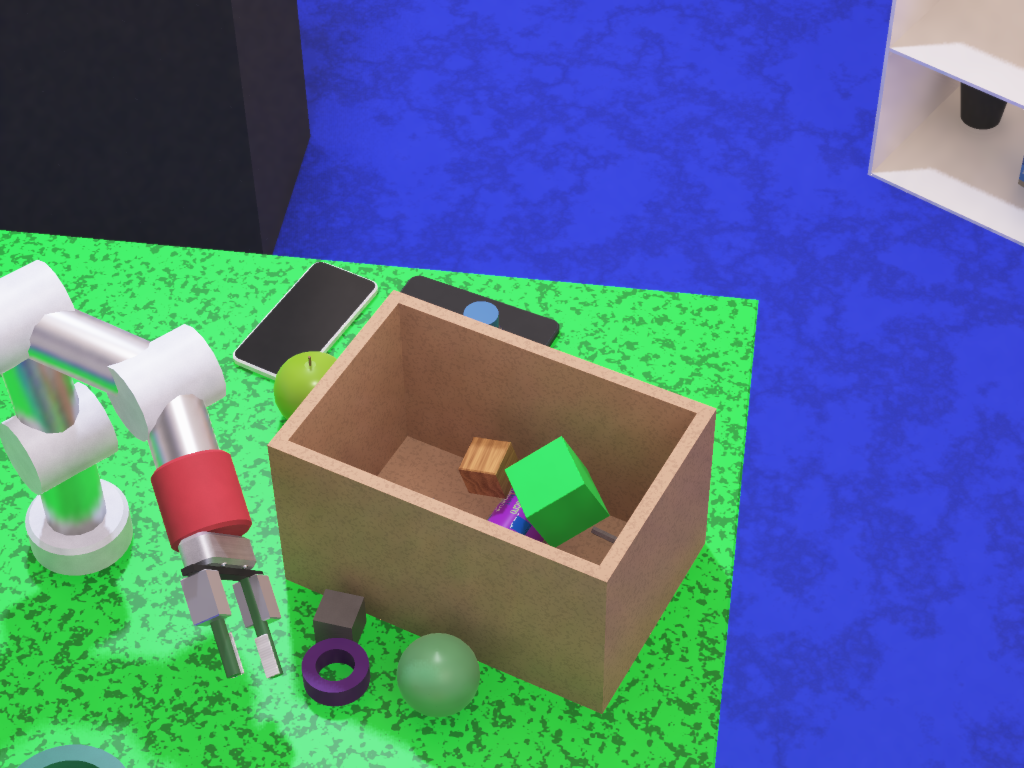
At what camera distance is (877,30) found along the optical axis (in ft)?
11.03

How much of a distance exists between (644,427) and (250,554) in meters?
0.34

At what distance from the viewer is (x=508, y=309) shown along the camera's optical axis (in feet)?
6.73

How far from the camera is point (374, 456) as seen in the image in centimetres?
189.4

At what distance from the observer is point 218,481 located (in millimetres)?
1659

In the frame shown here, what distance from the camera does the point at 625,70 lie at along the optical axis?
10.825ft

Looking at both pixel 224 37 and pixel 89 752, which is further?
pixel 224 37

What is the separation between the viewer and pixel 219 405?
6.496 ft

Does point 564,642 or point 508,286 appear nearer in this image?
point 564,642

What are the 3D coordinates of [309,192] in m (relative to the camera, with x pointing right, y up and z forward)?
(-0.291, 0.275, 3.113)

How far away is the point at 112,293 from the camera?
2084 millimetres

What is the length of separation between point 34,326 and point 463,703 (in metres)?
0.45

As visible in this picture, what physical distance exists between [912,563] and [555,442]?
0.98 m

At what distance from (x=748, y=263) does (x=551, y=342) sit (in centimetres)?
102.6

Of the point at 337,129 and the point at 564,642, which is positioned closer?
the point at 564,642

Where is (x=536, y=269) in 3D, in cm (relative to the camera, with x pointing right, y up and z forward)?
(3.4, 15.9, 299.7)

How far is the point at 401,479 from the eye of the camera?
1912mm

